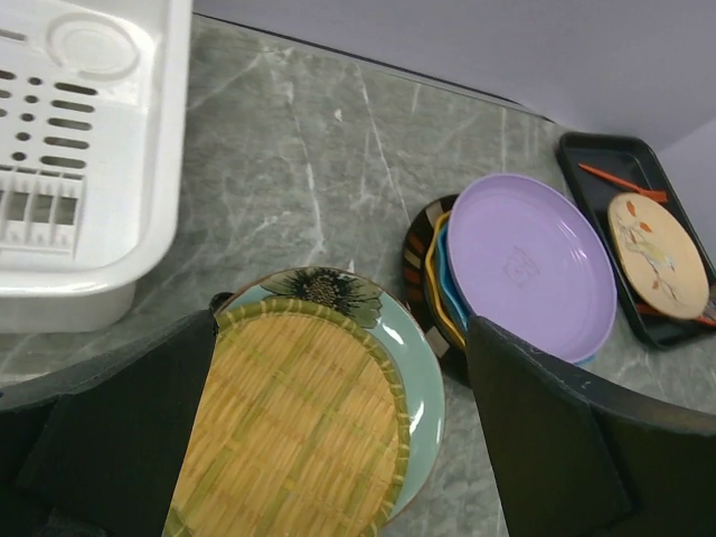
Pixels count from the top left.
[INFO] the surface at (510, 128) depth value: 64.5 cm
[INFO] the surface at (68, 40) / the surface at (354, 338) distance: 35.7 cm
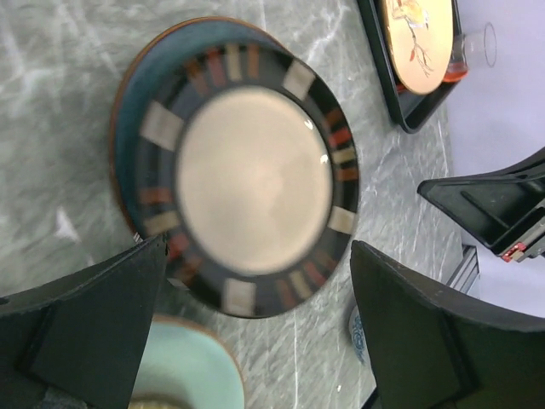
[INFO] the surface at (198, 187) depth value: 25.0 cm
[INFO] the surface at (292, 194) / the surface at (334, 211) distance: 5.0 cm
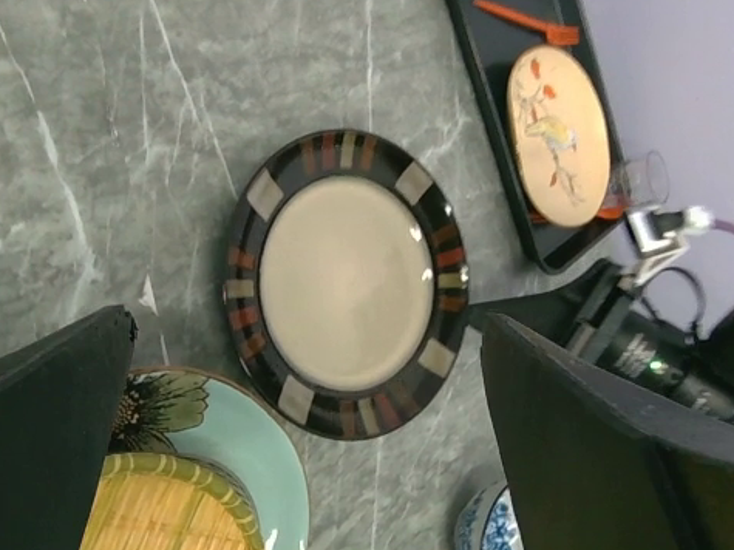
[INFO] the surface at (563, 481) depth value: 10.0 cm
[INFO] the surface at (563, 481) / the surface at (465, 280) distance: 41.0 cm
